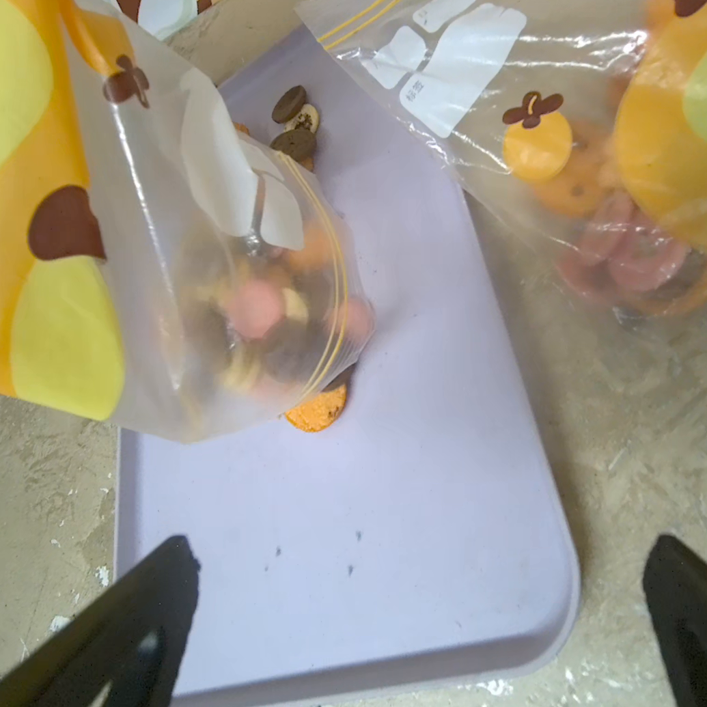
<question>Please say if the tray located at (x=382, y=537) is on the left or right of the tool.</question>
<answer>Left</answer>
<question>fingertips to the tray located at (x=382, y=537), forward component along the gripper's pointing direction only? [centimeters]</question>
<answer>8.5 centimeters</answer>
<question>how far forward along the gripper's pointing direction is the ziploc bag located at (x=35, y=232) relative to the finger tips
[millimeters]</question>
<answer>41 millimeters</answer>
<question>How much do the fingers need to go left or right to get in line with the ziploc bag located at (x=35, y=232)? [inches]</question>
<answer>Left by 3.6 inches</answer>
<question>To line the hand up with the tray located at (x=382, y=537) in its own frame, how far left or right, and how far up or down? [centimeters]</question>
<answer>Left by 1.8 centimeters, down by 10.2 centimeters</answer>
